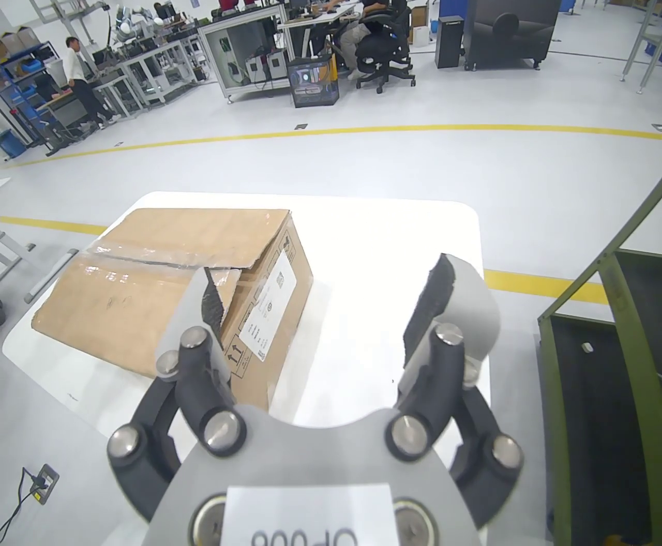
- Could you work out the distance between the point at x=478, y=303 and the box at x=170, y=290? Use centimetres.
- 30.4 cm
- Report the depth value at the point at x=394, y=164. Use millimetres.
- 1809 mm
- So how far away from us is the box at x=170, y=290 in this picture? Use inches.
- 11.1 in
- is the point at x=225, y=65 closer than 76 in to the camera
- No
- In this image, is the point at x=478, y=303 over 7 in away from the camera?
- No
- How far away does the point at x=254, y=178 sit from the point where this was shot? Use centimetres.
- 202.3 cm
